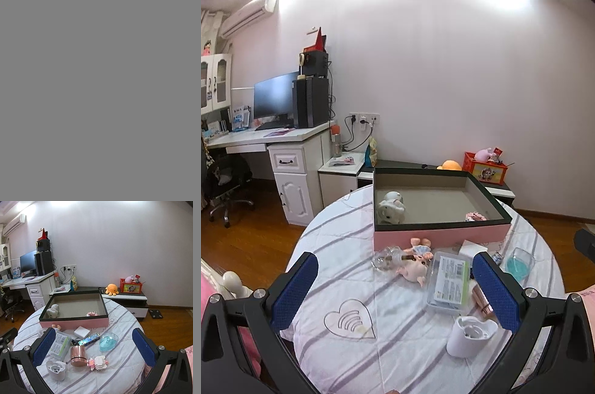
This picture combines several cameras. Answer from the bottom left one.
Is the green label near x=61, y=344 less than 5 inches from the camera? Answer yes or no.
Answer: No.
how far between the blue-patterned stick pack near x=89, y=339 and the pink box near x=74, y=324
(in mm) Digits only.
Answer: 87
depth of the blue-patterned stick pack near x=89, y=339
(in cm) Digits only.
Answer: 28.6
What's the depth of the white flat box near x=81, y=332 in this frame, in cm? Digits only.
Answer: 30.8
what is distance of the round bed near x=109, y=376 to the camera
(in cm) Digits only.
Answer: 17.6
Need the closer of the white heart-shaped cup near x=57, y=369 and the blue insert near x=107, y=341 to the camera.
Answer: white heart-shaped cup
